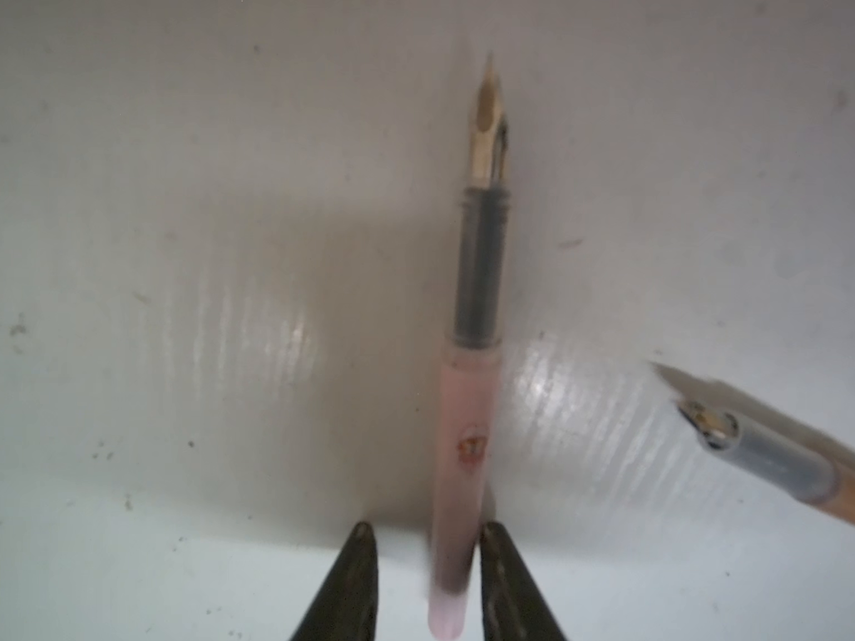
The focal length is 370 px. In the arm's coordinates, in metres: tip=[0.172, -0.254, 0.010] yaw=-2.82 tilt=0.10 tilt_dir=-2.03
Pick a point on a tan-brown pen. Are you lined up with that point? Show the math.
Tan-brown pen: at (821, 479)
Spot straight below the gripper: (427, 545)
Offset right in the image ≈ 0.085 m
Offset up in the image ≈ 0.025 m
Image right, in the arm's axes = (cos(yaw), sin(yaw)) = (cos(-2.82), sin(-2.82)) = (-0.949, -0.316)
Image up, in the arm's axes = (-sin(yaw), cos(yaw)) = (0.316, -0.949)
Move = offset right × image right + offset up × image up = 0.085 × (-0.949, -0.316) + 0.025 × (0.316, -0.949) = (-0.073, -0.051) m
New position = tip + move = (0.172, -0.254) + (-0.073, -0.051) = (0.099, -0.305) m
Distance to move = √((-0.073)² + (-0.051)²) = 0.089 m
Lined up (within 0.02 m)? 0.089 ≥ 0.02, so no
